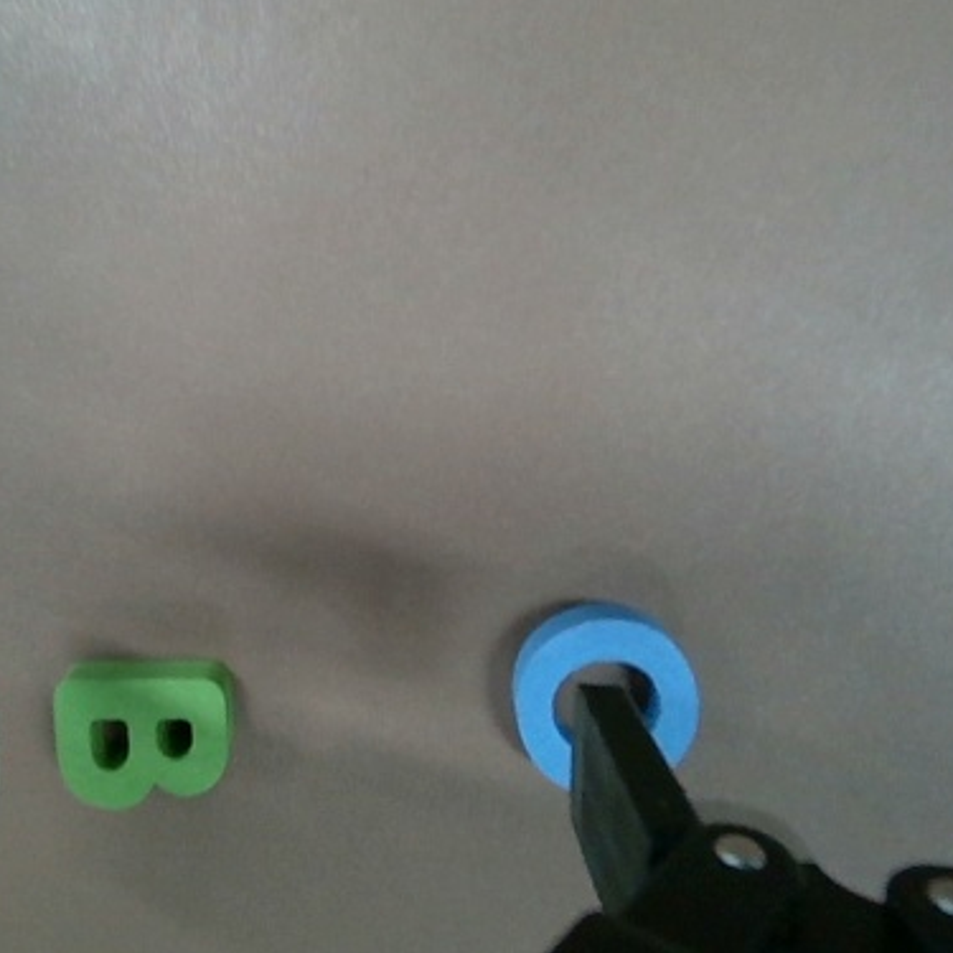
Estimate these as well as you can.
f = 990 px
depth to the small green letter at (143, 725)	17.6 centimeters
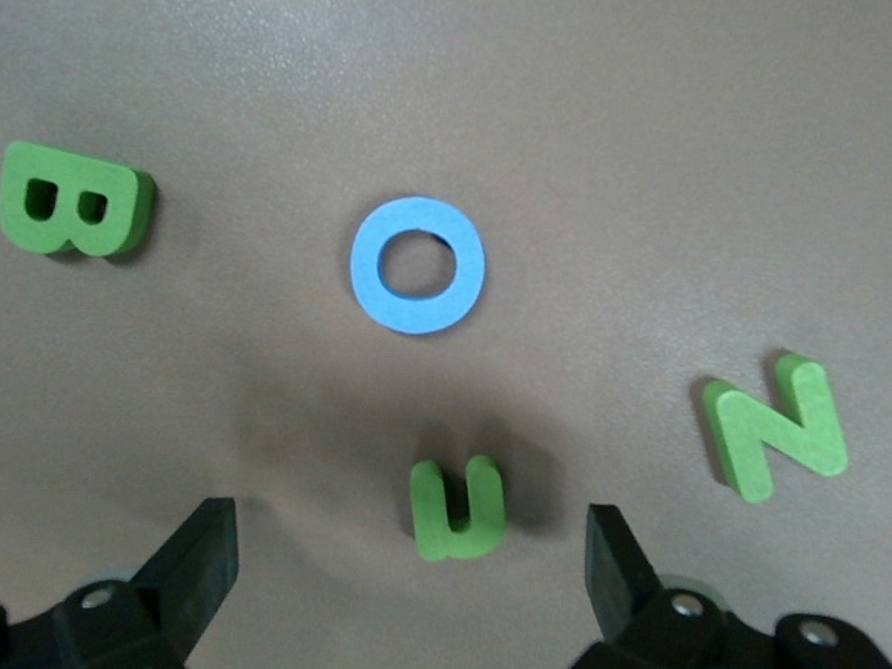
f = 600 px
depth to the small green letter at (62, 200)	13.7 centimeters
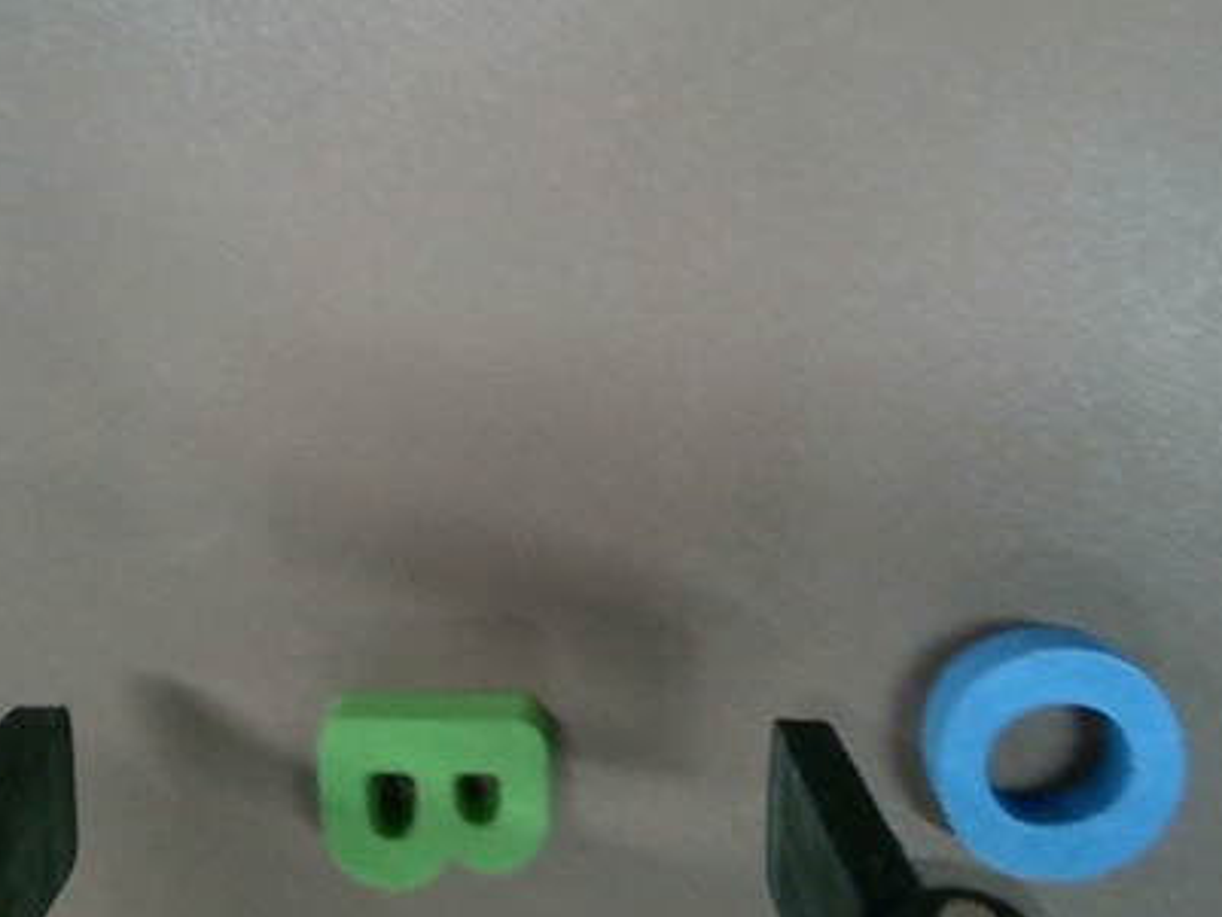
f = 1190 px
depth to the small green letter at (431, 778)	15.9 centimeters
